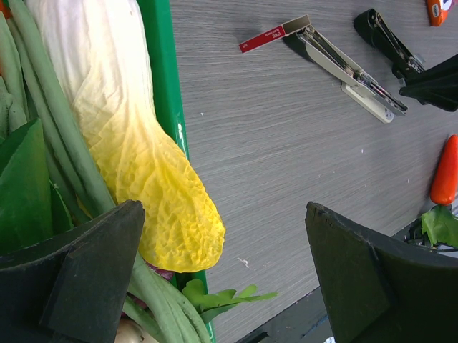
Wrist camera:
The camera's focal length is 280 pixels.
the green tray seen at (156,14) sideways distance from gripper (cm; positive means right): -4.9
the red label L/R of the jaws: right
the red label distance along gripper axis (cm): 19.3
